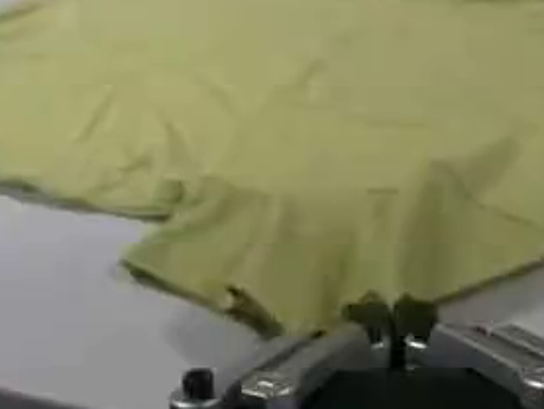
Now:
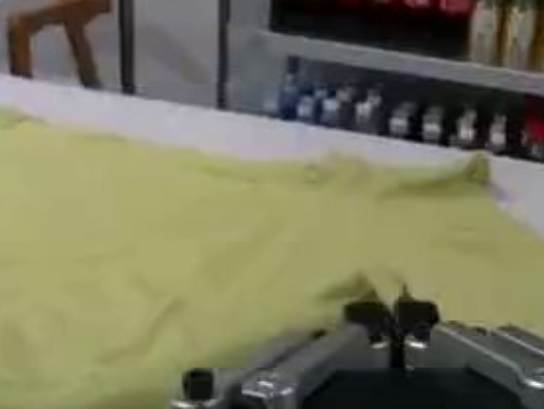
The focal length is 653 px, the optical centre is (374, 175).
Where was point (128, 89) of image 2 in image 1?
out of view
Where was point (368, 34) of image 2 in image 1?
out of view
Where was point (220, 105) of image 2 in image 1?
out of view
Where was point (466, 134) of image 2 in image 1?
out of view
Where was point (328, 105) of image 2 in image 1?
out of view
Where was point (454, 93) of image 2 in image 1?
out of view
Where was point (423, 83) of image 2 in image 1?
out of view
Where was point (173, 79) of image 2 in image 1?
out of view
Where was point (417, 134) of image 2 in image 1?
out of view
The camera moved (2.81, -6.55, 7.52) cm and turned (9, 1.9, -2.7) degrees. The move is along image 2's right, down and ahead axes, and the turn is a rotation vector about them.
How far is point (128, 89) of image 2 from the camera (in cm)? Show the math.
Same point in image 1: out of view, so can't triangulate
Depth by eye ≈ 215.3 cm
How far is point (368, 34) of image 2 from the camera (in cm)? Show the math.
Same point in image 1: out of view, so can't triangulate
Depth by eye ≈ 138.0 cm
